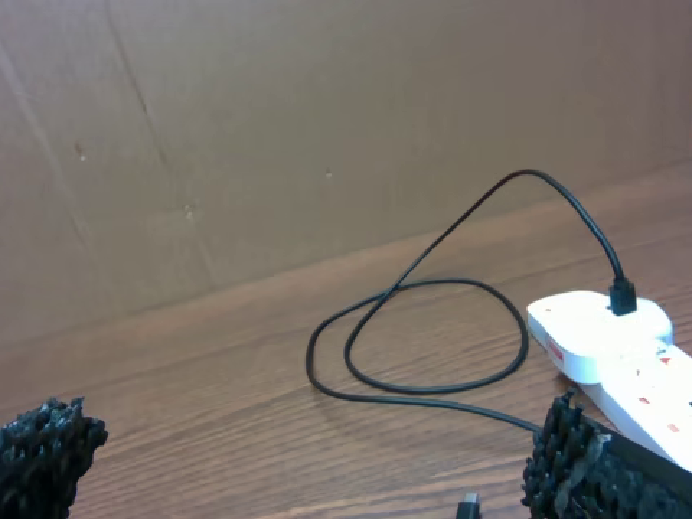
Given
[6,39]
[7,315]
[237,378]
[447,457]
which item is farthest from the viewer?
[7,315]

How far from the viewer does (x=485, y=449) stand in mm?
312

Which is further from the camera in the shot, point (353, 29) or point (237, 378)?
point (353, 29)

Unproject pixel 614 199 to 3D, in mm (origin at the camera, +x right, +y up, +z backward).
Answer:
(331, 74, -597)

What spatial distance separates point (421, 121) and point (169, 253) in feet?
1.231

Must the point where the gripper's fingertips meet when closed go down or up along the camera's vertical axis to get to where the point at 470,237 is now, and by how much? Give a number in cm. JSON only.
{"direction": "up", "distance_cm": 6.3}

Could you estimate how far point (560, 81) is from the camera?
0.596m

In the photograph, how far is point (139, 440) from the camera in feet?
1.311

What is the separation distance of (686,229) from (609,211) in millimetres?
89

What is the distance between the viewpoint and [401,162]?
2.008ft

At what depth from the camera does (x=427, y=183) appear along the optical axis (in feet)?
2.057

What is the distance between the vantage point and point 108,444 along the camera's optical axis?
403 mm

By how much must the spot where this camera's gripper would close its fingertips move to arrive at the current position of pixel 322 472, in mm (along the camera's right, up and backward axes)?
(-10, -114, -230)

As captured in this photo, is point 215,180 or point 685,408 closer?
point 685,408

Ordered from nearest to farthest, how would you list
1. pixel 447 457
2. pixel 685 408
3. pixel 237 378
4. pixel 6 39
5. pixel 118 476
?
pixel 685 408 < pixel 447 457 < pixel 118 476 < pixel 237 378 < pixel 6 39

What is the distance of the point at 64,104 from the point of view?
538 millimetres

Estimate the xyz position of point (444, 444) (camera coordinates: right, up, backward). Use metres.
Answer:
(0.067, -0.126, -0.322)

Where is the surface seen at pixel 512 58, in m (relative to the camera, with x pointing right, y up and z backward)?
(0.202, 0.245, -0.579)

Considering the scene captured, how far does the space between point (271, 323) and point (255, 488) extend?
0.221m

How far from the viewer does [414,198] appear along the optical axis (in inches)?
24.92

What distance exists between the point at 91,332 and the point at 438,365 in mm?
486

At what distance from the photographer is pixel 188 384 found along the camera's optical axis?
45.9 centimetres

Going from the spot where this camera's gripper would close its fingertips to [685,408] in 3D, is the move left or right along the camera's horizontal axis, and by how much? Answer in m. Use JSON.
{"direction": "right", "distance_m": 0.195}

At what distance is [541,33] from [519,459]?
19.55 inches

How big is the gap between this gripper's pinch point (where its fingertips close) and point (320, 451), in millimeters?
269

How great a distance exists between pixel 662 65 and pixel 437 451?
57.6 cm

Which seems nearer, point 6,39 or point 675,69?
point 6,39
